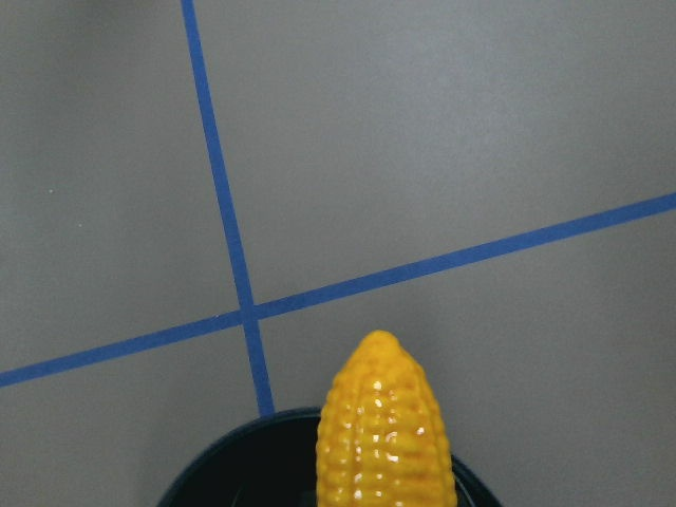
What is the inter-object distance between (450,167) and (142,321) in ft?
0.79

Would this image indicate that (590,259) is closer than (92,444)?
Yes

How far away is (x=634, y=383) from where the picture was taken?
286 mm

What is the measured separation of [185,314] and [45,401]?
116 millimetres

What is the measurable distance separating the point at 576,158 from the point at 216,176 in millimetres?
252

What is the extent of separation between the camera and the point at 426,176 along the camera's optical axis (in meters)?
0.34

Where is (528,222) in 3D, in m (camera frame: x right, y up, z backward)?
(0.124, 0.019, -0.318)

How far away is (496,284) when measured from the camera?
0.31 meters

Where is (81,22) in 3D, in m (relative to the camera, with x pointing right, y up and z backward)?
(-0.223, 0.200, -0.423)

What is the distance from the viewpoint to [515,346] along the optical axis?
0.988ft

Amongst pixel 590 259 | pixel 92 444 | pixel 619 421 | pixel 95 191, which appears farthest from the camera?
pixel 95 191

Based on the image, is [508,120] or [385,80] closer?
[508,120]

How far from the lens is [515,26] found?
1.167ft

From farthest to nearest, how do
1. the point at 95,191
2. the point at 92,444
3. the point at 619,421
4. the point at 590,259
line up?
the point at 95,191 → the point at 92,444 → the point at 590,259 → the point at 619,421

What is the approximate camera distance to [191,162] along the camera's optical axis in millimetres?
369

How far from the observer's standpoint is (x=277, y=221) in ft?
1.14

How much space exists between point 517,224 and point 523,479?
0.15 meters

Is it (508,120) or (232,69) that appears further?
(232,69)

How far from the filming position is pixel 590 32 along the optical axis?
0.34m

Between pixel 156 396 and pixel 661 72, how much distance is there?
40.7 centimetres

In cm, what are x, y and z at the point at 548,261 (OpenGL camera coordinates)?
(13.4, -0.6, -31.0)

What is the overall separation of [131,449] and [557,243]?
1.017ft

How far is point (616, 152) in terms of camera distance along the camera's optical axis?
12.61 inches
